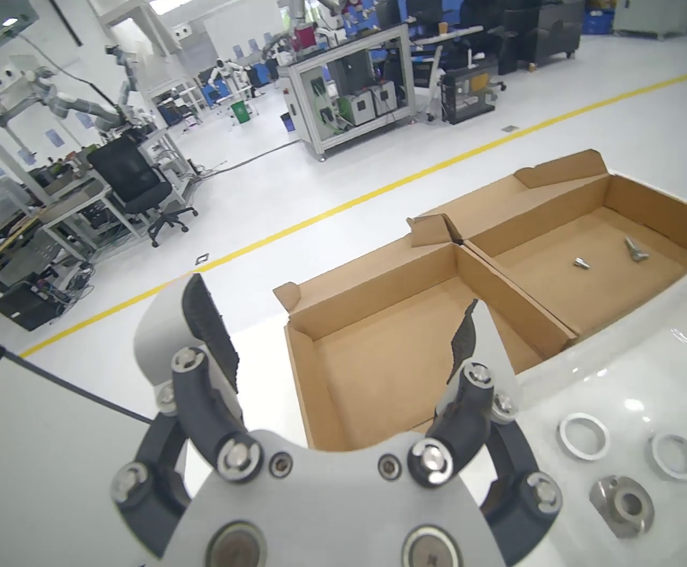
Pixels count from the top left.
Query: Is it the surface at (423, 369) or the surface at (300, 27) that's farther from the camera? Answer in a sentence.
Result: Depth comparison of the surface at (423, 369) and the surface at (300, 27): the farther is the surface at (300, 27).
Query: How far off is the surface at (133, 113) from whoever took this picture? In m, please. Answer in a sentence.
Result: In this image, the depth of the surface at (133, 113) is roughly 3.03 m.
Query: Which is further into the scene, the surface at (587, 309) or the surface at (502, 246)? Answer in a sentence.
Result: For the surface at (587, 309) versus the surface at (502, 246), the deeper object is the surface at (502, 246).
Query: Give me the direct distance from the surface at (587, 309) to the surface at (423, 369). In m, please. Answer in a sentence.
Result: The distance separating the surface at (587, 309) and the surface at (423, 369) is roughly 0.25 m.
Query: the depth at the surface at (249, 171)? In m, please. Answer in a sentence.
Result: The camera sees the surface at (249, 171) at a depth of 3.41 m.
